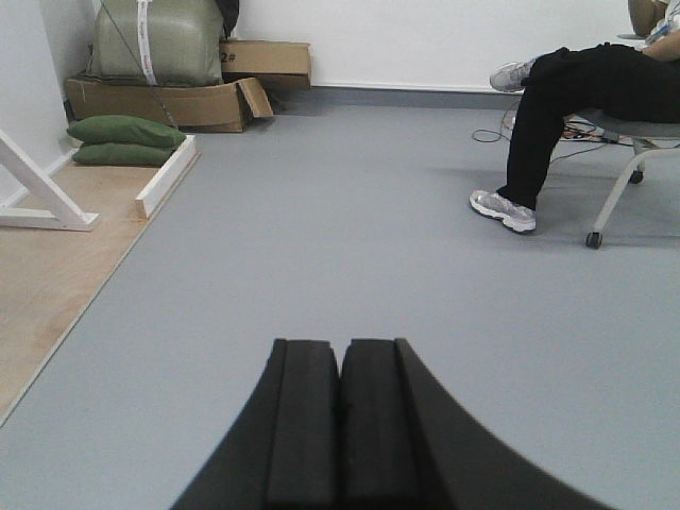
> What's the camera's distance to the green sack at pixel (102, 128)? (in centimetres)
232.1
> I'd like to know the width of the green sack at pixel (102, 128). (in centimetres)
11.7
